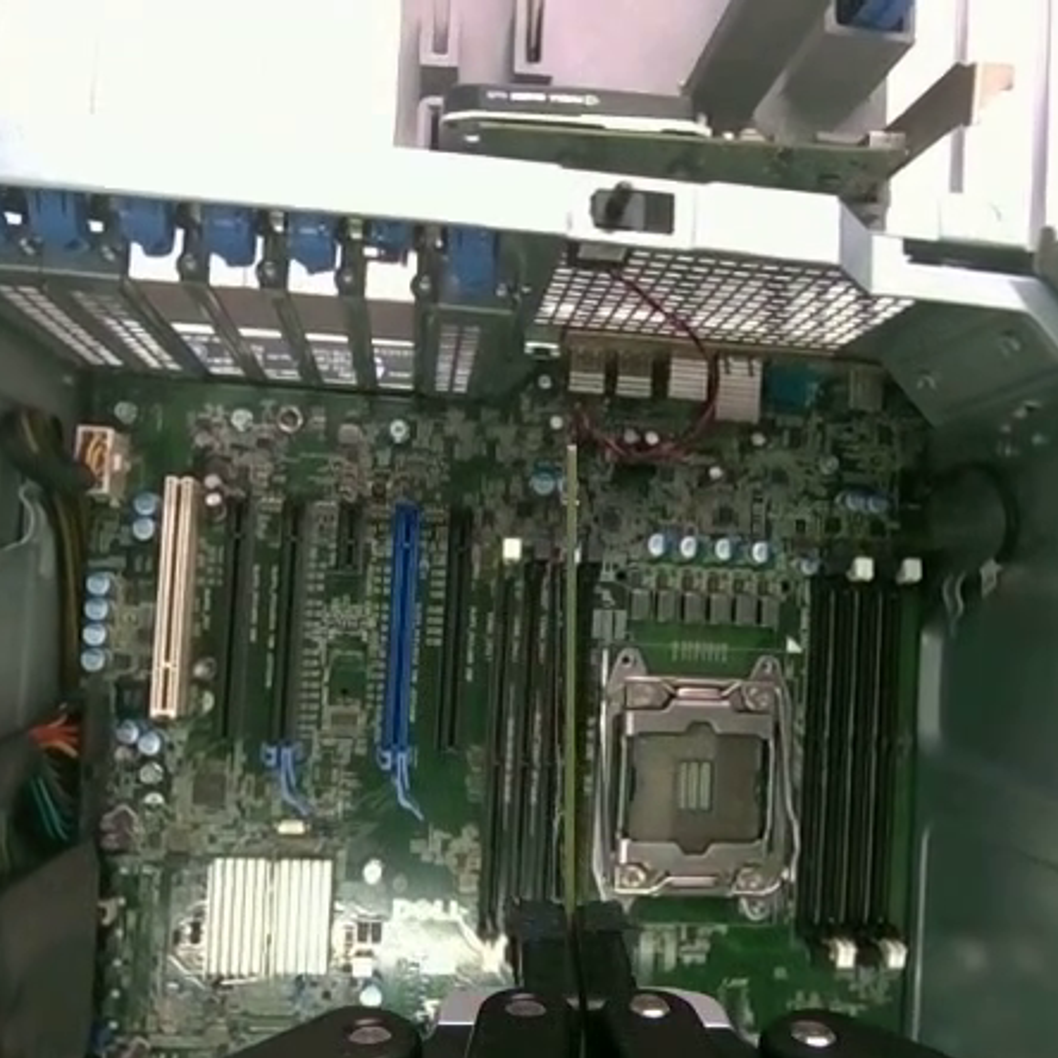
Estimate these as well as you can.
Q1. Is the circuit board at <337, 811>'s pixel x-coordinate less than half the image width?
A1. yes

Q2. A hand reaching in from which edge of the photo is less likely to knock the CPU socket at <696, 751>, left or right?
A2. left

